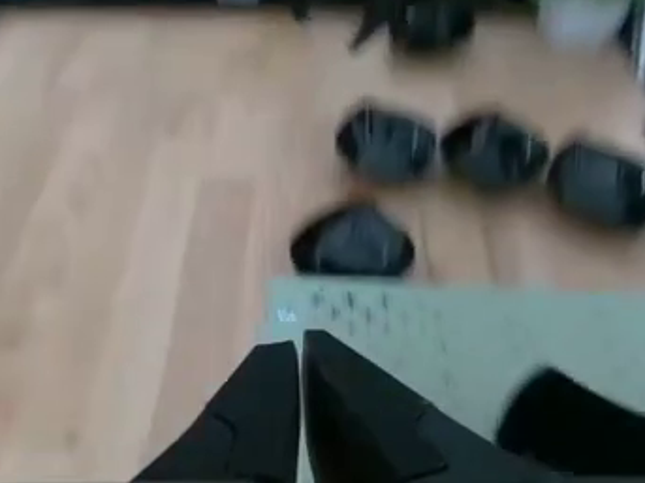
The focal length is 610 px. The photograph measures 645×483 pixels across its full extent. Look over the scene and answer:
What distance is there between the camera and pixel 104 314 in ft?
1.43

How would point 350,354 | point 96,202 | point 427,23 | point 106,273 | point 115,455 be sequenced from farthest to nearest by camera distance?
point 427,23 → point 96,202 → point 106,273 → point 115,455 → point 350,354

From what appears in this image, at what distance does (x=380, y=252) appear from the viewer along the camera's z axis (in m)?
0.46

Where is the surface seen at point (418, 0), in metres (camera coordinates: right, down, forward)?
(0.058, -0.149, 0.390)

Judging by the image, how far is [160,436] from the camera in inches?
14.97

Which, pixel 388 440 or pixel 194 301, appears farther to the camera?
pixel 194 301

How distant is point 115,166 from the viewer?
538 millimetres

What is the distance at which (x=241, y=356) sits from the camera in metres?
0.42

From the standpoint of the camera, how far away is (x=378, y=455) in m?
0.06

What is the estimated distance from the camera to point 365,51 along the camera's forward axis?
67.6cm

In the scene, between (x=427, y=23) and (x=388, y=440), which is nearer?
(x=388, y=440)

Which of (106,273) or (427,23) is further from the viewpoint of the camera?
(427,23)

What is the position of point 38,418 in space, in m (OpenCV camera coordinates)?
(-0.188, 0.118, 0.380)

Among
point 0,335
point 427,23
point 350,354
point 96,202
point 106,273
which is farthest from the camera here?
point 427,23

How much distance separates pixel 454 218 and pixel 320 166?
124 millimetres

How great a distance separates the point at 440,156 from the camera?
57.2 centimetres

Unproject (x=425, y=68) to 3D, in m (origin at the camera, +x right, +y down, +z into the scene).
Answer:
(0.105, -0.181, 0.660)

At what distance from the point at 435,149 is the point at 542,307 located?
270 mm

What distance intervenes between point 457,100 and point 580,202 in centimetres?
17.0

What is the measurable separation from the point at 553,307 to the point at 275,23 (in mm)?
520

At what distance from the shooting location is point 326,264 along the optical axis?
45.1 centimetres

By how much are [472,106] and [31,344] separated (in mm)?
461
